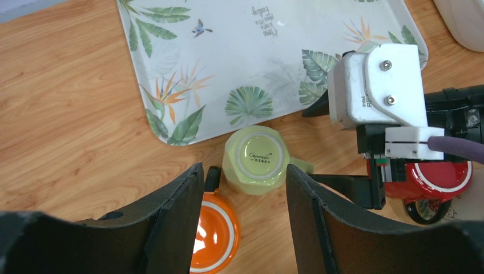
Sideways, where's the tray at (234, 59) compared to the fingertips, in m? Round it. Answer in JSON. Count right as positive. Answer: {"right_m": -0.02}
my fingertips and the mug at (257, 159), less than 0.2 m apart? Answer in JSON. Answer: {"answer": true}
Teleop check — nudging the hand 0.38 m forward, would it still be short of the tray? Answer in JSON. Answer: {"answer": false}
